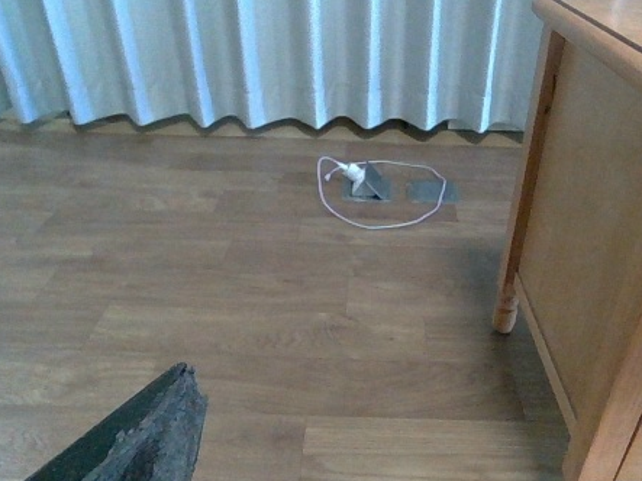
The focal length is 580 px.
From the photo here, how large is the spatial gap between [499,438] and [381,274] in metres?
0.435

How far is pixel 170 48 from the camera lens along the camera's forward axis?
1.670 metres

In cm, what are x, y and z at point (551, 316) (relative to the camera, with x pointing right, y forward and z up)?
(28.8, 69.4, -9.5)

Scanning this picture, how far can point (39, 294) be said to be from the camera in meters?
1.091

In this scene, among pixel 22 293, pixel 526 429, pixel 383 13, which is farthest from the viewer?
pixel 383 13

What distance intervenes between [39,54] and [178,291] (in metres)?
1.004

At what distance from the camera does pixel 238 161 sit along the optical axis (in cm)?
160.7

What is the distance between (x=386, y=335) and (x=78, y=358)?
490 millimetres

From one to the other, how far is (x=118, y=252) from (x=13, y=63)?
0.806 meters

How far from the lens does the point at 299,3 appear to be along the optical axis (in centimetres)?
157.5

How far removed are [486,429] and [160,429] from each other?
770mm

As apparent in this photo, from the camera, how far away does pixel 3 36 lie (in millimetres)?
1631

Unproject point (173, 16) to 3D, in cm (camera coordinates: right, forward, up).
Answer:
(-39.0, 161.3, 59.6)

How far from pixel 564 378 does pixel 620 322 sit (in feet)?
0.636

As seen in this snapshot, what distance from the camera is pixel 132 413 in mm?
84

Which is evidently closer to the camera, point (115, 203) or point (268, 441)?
point (268, 441)

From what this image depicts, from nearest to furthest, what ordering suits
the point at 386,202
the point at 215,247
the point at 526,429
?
the point at 526,429
the point at 215,247
the point at 386,202

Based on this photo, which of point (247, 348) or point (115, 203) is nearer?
point (247, 348)

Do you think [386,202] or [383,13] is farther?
[383,13]

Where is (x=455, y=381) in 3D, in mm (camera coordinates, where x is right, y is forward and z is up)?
(206, 859, -216)

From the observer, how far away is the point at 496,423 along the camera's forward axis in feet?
2.558

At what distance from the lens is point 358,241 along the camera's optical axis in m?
1.237

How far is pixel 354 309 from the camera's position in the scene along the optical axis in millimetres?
1026
